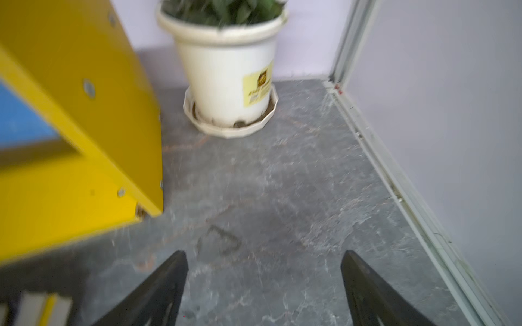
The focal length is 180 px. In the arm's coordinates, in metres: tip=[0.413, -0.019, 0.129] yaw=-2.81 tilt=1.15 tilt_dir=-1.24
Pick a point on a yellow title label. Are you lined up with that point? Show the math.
Yellow title label: at (256, 82)
Spot straight below the gripper: (260, 289)
Offset right in the image ≈ -0.006 m
Offset up in the image ≈ 0.215 m
Image right, in the arm's axes = (cos(yaw), sin(yaw)) = (cos(-2.81), sin(-2.81)) = (-0.946, -0.326)
Image up, in the arm's axes = (-sin(yaw), cos(yaw)) = (0.326, -0.946)
Move = offset right · image right + offset up · image up = -0.006 · (-0.946, -0.326) + 0.215 · (0.326, -0.946) = (0.076, -0.201) m
New position = tip + move = (0.413, -0.019) + (0.076, -0.201) = (0.489, -0.220) m
Distance to move = √(0.076² + (-0.201)²) = 0.215 m
Lined up (within 0.02 m)? 0.215 ≥ 0.02, so no
